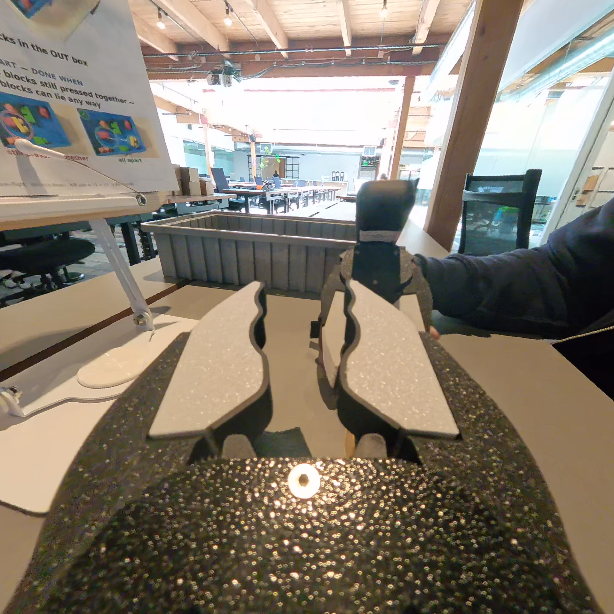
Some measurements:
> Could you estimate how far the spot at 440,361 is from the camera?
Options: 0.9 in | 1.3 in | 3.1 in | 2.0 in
3.1 in
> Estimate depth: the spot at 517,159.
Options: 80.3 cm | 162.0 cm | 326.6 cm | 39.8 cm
326.6 cm
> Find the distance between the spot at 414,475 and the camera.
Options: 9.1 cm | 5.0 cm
5.0 cm
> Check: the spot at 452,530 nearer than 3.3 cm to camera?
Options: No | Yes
No
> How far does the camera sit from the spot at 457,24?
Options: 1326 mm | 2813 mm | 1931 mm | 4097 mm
4097 mm
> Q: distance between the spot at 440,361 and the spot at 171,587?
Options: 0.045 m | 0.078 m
0.078 m
